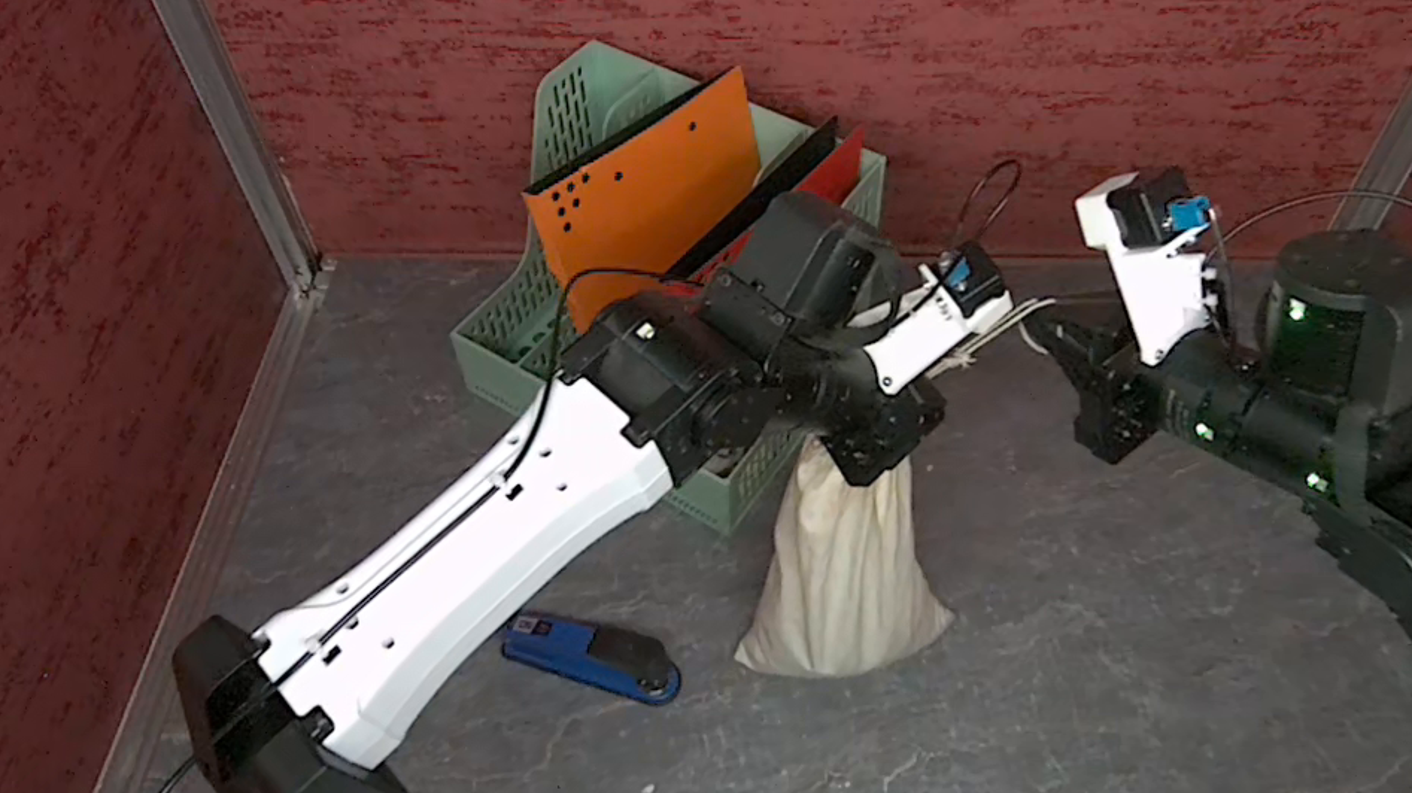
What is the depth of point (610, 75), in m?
1.047
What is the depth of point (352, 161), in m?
1.168
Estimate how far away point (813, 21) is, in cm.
102.8
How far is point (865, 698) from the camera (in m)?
0.912
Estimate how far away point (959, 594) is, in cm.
97.8
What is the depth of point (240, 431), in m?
1.144
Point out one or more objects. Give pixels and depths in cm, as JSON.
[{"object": "blue black stapler", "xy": [635, 667], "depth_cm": 92.4}]
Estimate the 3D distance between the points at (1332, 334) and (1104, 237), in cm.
12.1
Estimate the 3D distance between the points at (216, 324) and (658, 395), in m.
0.798
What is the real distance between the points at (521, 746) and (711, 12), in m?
0.675
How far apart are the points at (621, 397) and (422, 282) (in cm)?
80.7
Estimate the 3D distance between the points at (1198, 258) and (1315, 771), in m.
0.575
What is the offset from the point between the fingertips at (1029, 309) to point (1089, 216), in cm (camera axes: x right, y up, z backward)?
0.7, 4.2, 9.5
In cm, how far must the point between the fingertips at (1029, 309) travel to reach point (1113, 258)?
10.7
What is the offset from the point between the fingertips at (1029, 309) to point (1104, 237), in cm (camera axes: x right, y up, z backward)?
1.1, 3.0, 10.6
